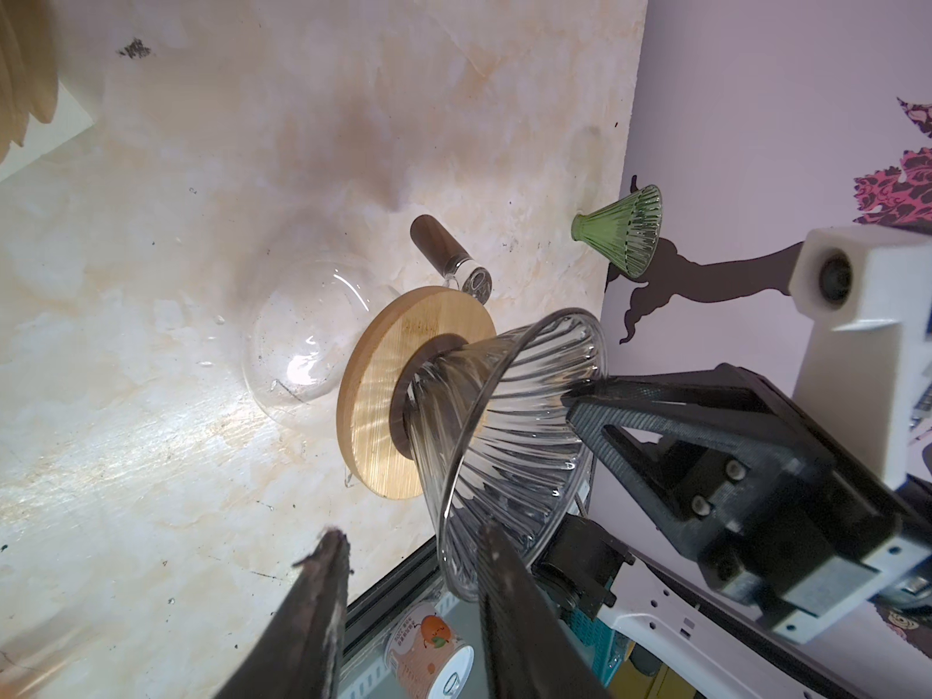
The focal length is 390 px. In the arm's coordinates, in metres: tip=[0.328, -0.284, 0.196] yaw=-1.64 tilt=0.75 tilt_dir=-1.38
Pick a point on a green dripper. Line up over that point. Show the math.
Green dripper: at (619, 229)
Spot straight below the gripper: (191, 356)
Gap right in the picture ≈ 0.417 m
Gap up in the picture ≈ 0.057 m
Picture right, in the arm's axes = (cos(yaw), sin(yaw)) = (cos(-1.64), sin(-1.64)) = (-0.069, -0.998)
Picture up, in the arm's axes = (-sin(yaw), cos(yaw)) = (0.998, -0.069)
Move = gap right * picture right + gap up * picture up = 0.417 * (-0.069, -0.998) + 0.057 * (0.998, -0.069) = (0.028, -0.420) m
Goal = tip + move = (0.328, -0.284) + (0.028, -0.420) = (0.356, -0.704) m
Distance to move = sqrt(0.028^2 + (-0.420)^2) = 0.421 m
Already lined up (within 0.02 m)? 0.421 >= 0.02, so no
